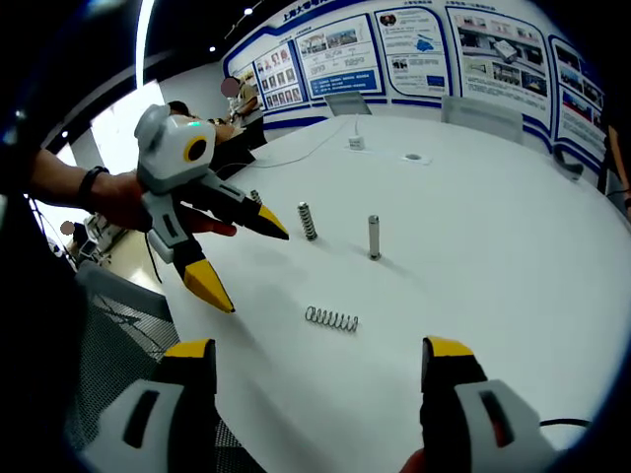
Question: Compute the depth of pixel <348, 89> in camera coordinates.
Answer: 1993 mm

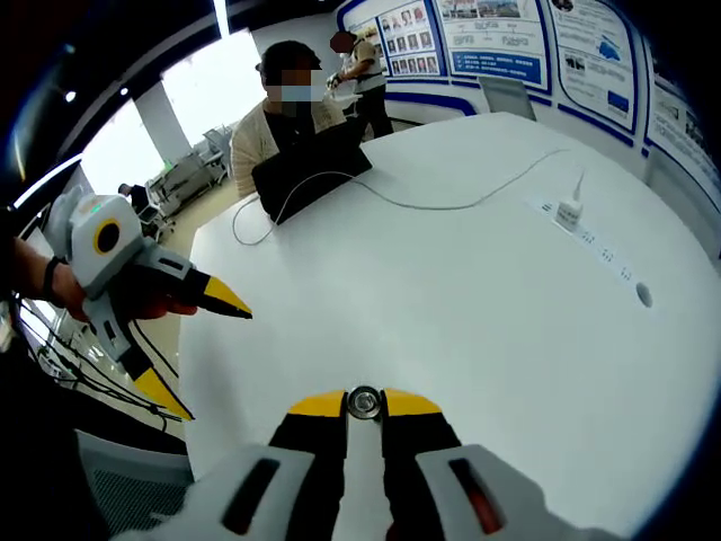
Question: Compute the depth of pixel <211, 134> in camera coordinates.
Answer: 1529 mm

